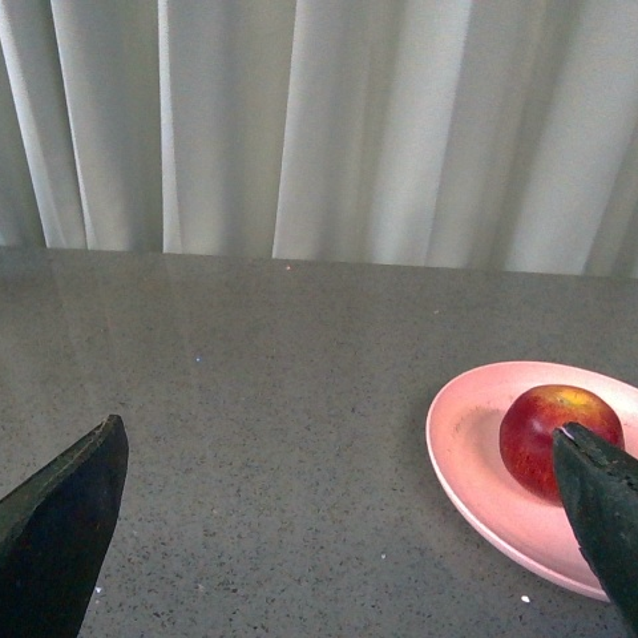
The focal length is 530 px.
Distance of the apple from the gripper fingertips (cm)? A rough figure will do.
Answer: 31cm.
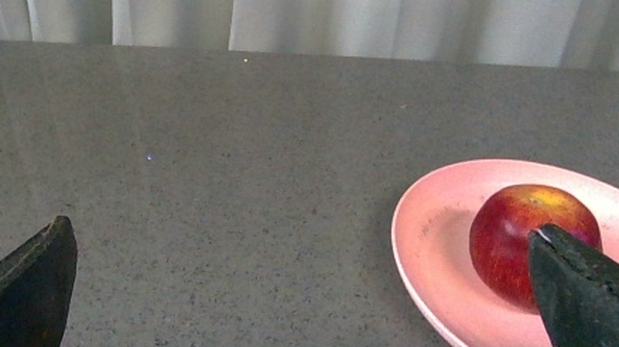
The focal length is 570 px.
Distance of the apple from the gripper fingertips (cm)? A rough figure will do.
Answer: 31cm.
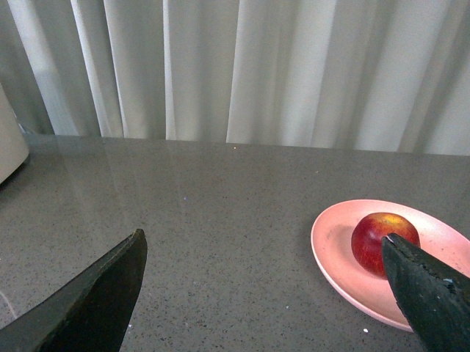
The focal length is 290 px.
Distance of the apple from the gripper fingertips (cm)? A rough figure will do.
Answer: 31cm.
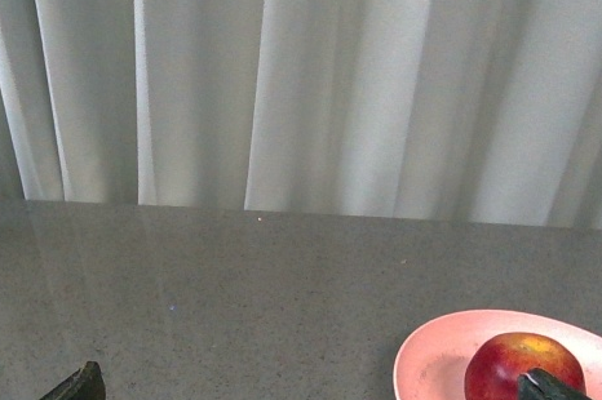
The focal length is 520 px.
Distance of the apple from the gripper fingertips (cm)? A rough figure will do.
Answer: 31cm.
